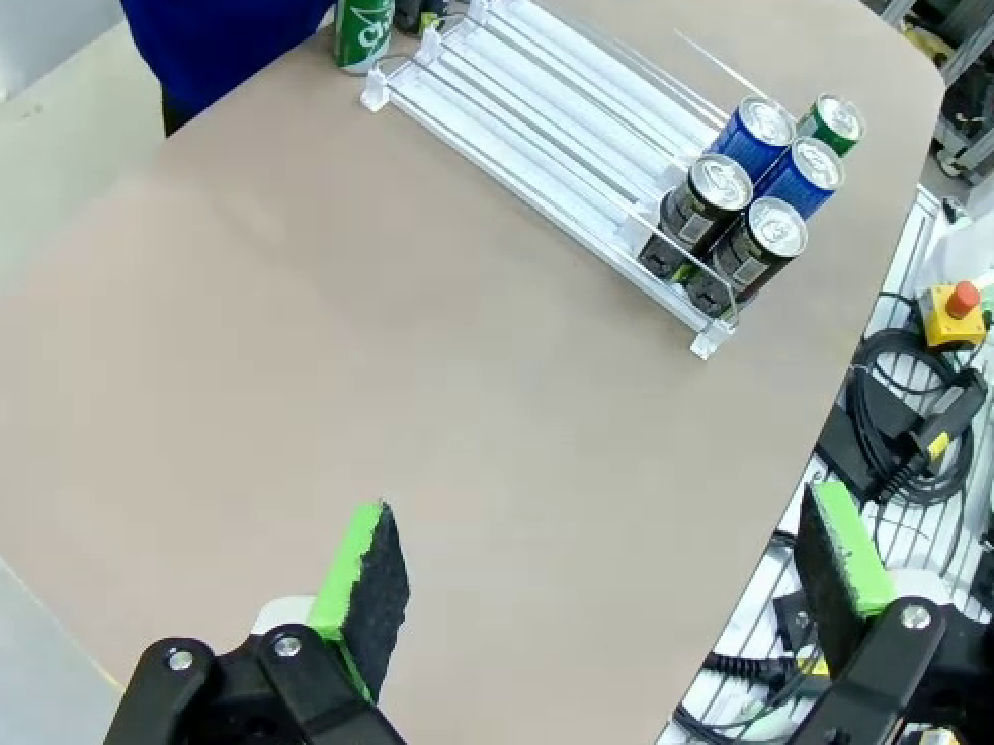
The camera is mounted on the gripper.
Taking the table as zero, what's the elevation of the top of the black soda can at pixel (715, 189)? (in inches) 5.0 in.
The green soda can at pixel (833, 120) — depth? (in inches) 22.9 in.
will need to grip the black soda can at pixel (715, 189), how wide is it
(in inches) 1.9 in.
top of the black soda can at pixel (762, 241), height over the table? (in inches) 5.0 in.
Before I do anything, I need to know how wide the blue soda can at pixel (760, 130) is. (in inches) 2.0 in.
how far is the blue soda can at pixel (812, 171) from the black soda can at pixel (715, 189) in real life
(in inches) 3.5 in.
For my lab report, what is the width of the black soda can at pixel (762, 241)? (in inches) 2.0 in.
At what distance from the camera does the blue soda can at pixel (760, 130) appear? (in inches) 21.6 in.
